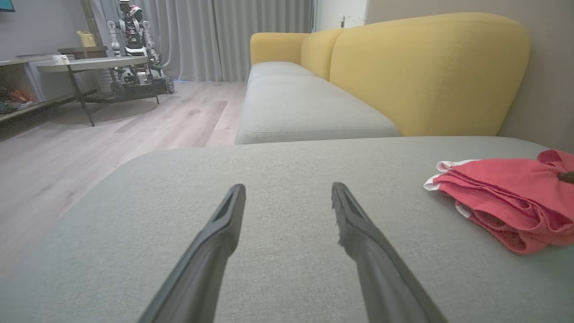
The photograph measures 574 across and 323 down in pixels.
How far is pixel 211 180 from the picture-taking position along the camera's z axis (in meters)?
0.37

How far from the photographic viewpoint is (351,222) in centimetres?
7.9

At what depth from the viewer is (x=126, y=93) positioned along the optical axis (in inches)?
97.23

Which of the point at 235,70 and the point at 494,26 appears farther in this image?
the point at 235,70

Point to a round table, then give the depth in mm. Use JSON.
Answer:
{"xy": [89, 64], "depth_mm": 1676}

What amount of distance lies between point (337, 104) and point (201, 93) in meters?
2.38

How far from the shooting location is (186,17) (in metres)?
3.34

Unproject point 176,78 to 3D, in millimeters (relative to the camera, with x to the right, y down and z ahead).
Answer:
(-1857, -1309, 3727)

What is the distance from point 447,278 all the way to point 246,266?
210 millimetres

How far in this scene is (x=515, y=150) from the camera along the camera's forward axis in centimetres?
49.0

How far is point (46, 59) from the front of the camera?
158.5cm

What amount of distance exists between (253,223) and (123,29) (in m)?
3.04

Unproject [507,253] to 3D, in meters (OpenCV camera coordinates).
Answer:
(0.259, 0.115, 0.241)

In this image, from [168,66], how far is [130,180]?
155.12 inches

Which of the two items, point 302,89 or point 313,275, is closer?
point 313,275

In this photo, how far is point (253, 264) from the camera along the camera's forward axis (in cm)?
23.5

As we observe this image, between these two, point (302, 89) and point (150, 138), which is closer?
point (302, 89)

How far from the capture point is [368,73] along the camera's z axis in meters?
1.05

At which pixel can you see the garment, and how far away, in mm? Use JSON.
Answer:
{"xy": [507, 202], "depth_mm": 249}

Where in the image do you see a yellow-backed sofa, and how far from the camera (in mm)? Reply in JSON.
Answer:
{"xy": [426, 67], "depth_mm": 677}
